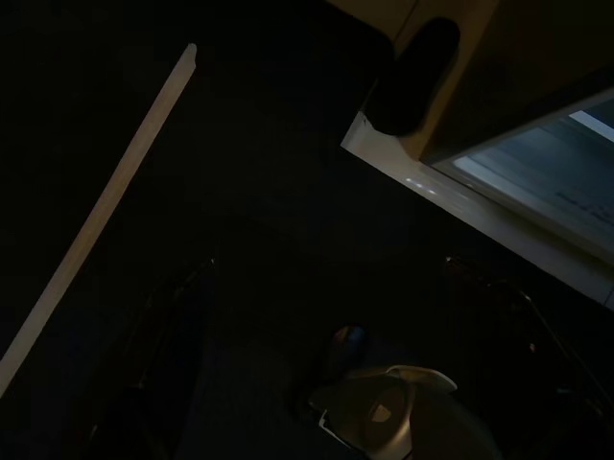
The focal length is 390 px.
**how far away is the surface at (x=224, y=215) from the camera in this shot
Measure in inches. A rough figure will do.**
26 inches

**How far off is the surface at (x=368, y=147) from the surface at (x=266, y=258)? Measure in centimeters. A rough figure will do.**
27 centimeters

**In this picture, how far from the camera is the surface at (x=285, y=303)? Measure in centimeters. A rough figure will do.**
67 centimeters

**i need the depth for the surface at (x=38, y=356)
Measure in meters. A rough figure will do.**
0.64 meters

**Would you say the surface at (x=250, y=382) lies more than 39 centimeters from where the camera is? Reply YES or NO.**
YES

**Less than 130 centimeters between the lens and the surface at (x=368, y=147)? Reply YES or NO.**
YES

